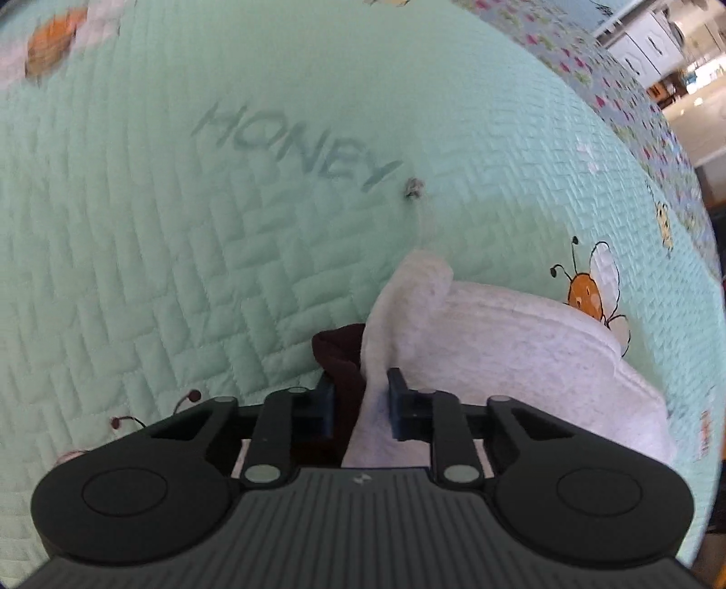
more remote of the spot at 553,426 and the spot at 364,545 = The spot at 553,426.
range to the spot at 225,335 = 0.196 m.
the spot at 515,105 z-depth = 0.360 m.
the spot at 515,105–the spot at 553,426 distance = 0.429 m.
nearer the camera, the spot at 653,273 or the spot at 567,214 = The spot at 567,214.
